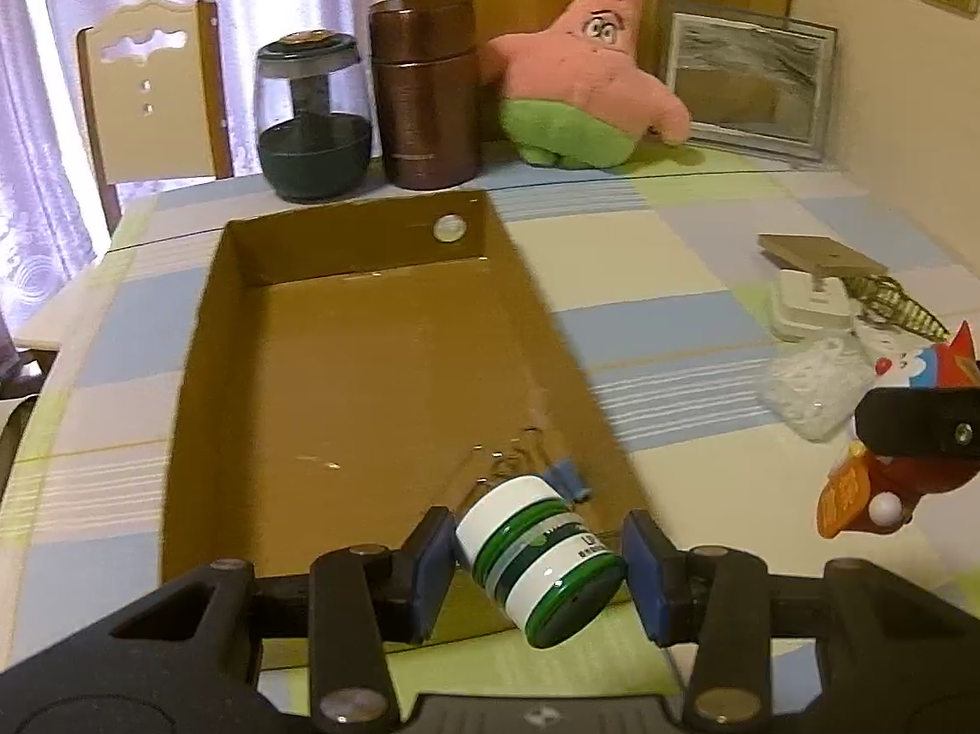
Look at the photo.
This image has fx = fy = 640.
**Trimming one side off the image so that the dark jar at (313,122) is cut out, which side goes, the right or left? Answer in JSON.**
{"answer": "left"}

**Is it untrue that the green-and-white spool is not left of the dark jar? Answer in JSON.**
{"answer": "no"}

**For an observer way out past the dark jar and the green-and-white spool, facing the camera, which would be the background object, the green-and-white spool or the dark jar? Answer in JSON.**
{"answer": "the green-and-white spool"}

